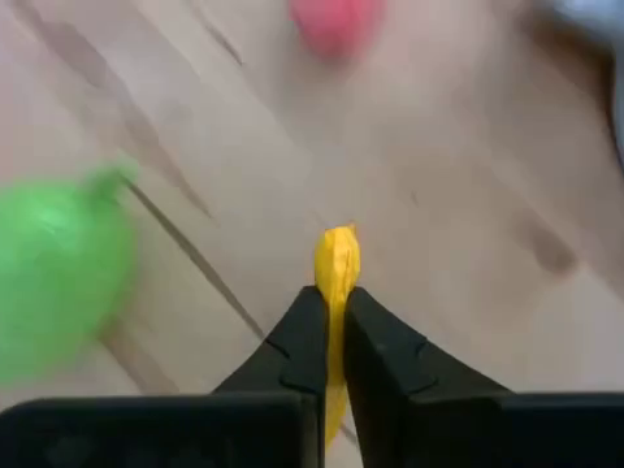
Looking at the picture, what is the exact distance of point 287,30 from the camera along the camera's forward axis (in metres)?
0.141

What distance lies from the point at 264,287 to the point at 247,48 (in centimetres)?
8.1

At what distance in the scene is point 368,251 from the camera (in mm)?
136

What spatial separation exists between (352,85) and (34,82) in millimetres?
117

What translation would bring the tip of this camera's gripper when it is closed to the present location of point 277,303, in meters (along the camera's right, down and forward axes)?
(-0.020, 0.005, 0.030)

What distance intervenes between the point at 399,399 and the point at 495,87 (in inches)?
4.23

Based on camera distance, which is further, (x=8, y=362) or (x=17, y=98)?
(x=17, y=98)

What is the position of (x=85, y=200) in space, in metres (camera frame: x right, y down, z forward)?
(-0.065, -0.009, 0.118)

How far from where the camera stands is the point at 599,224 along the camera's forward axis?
12.7 cm

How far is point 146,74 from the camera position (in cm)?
14.6

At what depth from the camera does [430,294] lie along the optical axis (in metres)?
0.133

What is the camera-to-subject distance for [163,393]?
0.143m

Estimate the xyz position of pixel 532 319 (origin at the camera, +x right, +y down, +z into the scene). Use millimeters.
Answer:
(67, 26, 129)

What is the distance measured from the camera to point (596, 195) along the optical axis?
12.8 centimetres

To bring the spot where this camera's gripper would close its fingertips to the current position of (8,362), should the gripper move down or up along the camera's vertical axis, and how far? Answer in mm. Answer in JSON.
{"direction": "down", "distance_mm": 18}

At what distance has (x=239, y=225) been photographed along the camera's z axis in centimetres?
14.1

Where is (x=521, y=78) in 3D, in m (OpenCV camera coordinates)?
(0.065, -0.048, 0.131)

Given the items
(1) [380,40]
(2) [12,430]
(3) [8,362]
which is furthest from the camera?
(1) [380,40]

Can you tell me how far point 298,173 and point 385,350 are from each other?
79 millimetres

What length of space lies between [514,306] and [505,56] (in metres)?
0.077

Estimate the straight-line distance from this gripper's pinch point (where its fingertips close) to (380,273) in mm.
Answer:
29

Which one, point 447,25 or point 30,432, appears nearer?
point 30,432

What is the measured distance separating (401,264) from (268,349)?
0.240 feet

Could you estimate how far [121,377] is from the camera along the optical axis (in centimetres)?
14.5

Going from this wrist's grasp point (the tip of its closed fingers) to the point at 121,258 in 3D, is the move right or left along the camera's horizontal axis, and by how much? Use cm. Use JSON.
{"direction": "left", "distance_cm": 6.4}

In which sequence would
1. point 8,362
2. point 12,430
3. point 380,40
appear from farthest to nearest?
point 380,40, point 8,362, point 12,430

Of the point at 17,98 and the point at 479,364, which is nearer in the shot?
the point at 479,364
